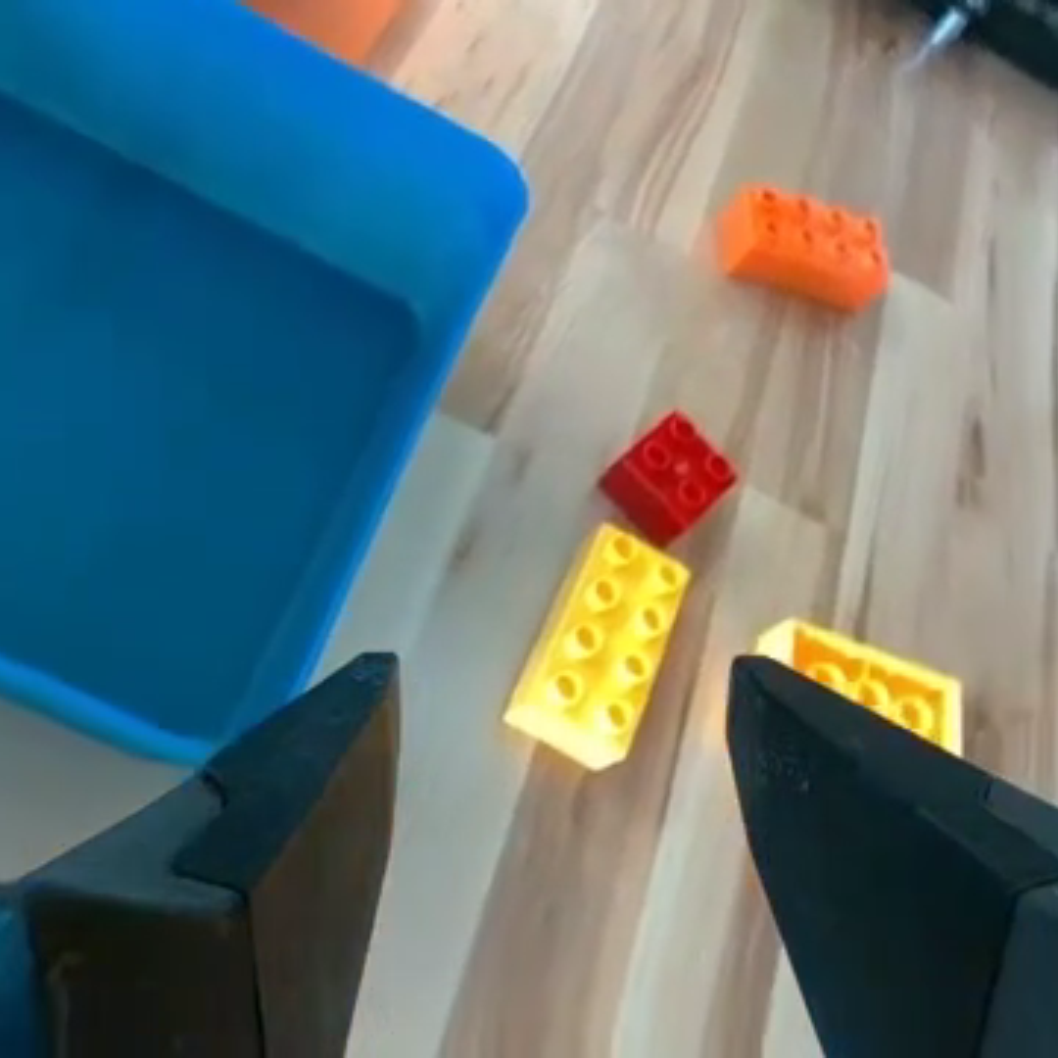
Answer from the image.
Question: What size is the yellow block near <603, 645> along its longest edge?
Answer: about 6.7 cm

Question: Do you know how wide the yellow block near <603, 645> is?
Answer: about 3.4 cm

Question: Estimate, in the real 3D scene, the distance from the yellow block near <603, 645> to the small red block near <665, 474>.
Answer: about 6.5 cm

